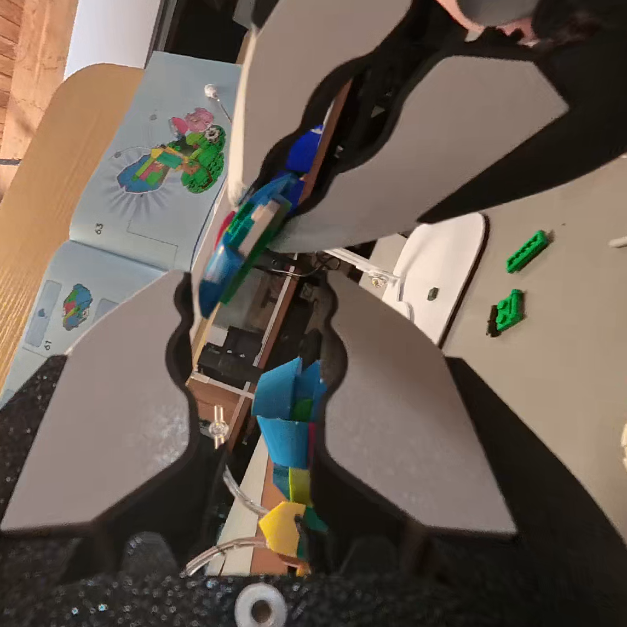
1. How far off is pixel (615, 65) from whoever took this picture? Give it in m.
0.094m
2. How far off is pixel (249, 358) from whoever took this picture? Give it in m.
3.115m
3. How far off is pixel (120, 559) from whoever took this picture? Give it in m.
0.063m
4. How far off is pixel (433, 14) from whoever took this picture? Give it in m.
1.336m
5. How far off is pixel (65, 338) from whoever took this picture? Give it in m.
0.324m
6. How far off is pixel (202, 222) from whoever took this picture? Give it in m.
0.334m
